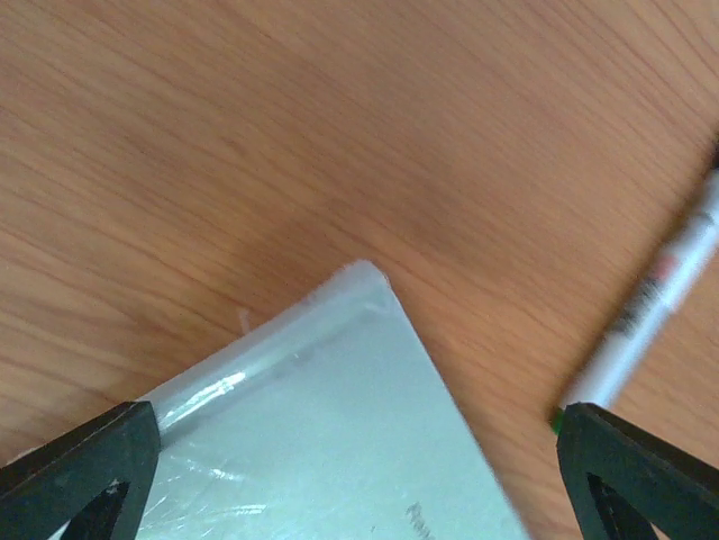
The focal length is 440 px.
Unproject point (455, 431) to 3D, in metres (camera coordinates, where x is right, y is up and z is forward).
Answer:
(0.028, -0.045, 0.124)

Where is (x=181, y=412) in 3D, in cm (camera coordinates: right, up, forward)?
(-4.2, -3.4, 10.5)

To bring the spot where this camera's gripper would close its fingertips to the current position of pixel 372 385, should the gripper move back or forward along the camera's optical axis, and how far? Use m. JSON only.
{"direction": "forward", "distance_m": 0.022}

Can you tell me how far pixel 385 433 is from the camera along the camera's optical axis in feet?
0.39

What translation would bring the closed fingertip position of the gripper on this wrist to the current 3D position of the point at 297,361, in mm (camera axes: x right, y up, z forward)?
(-15, 12, 16)

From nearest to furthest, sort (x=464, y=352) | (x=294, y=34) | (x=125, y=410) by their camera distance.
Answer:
(x=125, y=410) < (x=294, y=34) < (x=464, y=352)

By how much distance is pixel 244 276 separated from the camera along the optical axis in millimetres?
112

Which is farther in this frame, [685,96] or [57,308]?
[685,96]

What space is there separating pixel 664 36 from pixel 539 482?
0.465 feet

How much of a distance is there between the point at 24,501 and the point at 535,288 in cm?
12.4

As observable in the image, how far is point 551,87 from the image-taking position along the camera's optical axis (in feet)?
0.41

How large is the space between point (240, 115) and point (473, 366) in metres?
0.09

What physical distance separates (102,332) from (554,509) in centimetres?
14.6

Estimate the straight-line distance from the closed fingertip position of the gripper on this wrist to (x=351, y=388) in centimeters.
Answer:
2.0

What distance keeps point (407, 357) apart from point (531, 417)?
0.163ft

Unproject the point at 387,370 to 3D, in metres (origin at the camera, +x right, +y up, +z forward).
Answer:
(0.009, -0.026, 0.118)

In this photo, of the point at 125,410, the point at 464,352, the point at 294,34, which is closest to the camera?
the point at 125,410

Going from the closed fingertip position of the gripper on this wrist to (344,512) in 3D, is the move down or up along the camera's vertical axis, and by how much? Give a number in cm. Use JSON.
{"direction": "down", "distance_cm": 3.0}

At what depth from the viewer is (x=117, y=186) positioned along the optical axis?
10.4cm

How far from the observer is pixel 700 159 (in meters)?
0.14

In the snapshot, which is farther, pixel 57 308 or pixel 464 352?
pixel 464 352

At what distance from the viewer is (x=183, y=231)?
0.11 metres

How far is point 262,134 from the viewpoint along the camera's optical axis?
11.0 cm

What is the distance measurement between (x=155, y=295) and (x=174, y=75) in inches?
2.09

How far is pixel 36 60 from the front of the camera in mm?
97

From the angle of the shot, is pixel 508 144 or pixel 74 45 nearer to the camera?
pixel 74 45

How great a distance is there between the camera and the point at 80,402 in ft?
0.35
